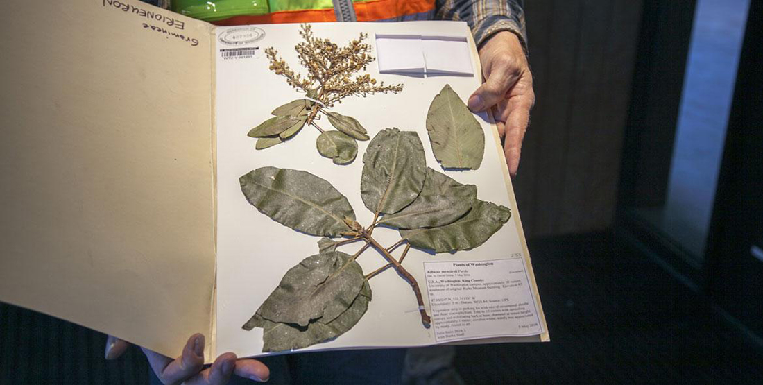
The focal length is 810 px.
Do you know how wide the green leaf at column 313, row 291 is?
=> 6 centimeters
Give me the width of the white paper sheet at column 285, row 245, please.
=> 31 centimeters
Checking: how far is the pressed plant specimen at column 331, row 215 from my camera right now?
=> 79 centimeters
Give your best guess for how wide the pressed plant specimen at column 331, row 215 is.
=> 25 centimeters
Longest visible extent of the green leaf at column 313, row 291?
=> 12 centimeters
